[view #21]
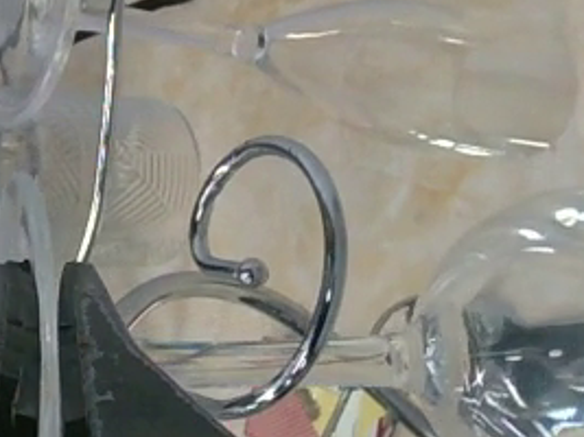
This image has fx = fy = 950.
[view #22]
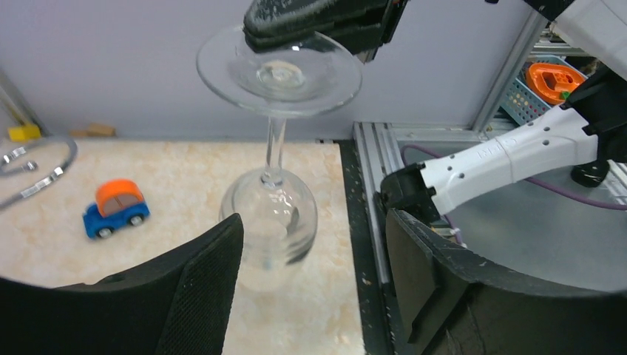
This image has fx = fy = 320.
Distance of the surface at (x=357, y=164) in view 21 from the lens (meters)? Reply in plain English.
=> Close to 0.618 m.
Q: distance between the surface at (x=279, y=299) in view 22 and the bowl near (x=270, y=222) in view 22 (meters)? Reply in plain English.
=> Just about 0.327 m.
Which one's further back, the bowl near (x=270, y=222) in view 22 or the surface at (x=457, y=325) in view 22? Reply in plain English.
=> the bowl near (x=270, y=222) in view 22
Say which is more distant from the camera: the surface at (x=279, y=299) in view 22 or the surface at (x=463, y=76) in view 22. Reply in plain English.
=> My answer is the surface at (x=463, y=76) in view 22.
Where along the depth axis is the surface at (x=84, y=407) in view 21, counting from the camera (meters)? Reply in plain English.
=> 0.088 m from the camera.
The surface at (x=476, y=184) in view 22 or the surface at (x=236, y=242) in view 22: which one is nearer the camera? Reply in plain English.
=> The surface at (x=236, y=242) in view 22, by the look of it.
